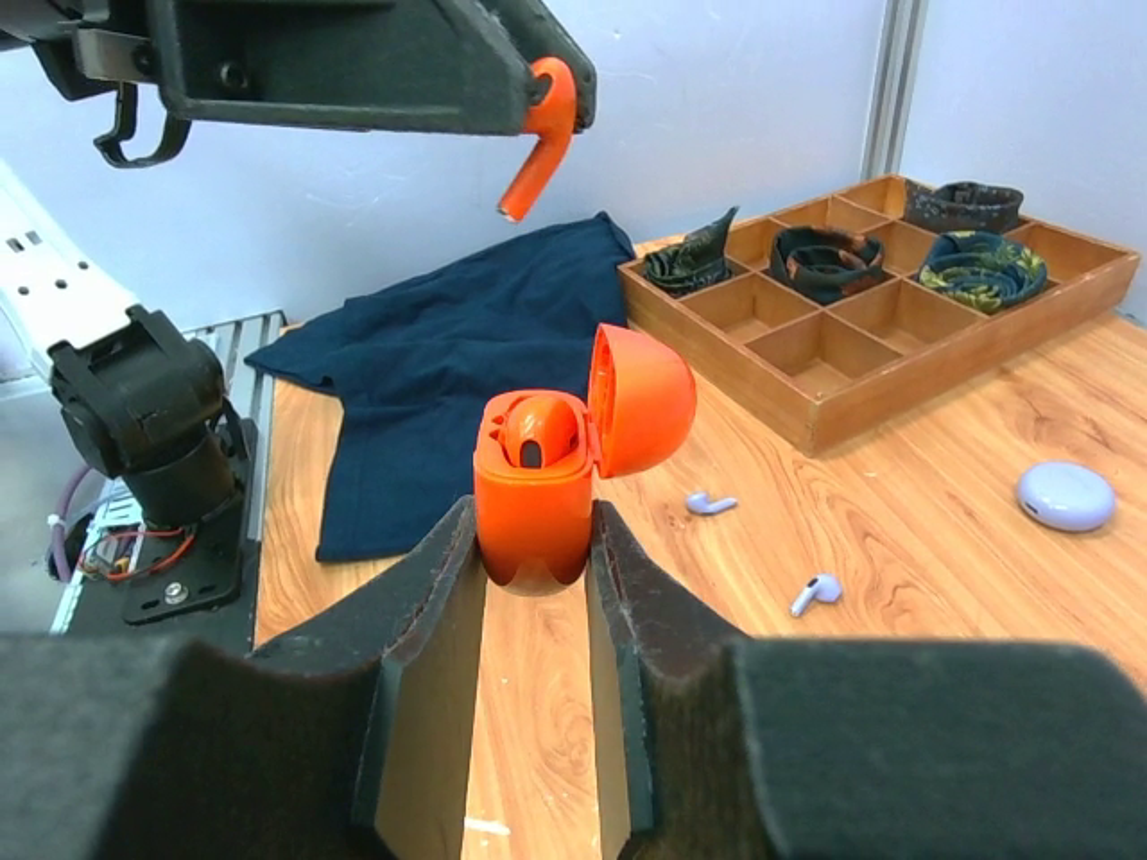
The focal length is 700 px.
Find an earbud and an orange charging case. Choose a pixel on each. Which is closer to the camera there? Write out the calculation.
Earbud: pixel (821, 590), depth ≈ 39.2 cm
Orange charging case: pixel (534, 511), depth ≈ 11.1 cm
Depths: 11.1 < 39.2
Answer: orange charging case
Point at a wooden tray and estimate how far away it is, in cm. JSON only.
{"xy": [821, 375], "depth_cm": 55.5}
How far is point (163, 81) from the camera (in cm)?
14.9
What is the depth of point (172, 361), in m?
0.42
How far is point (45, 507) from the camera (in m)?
0.54
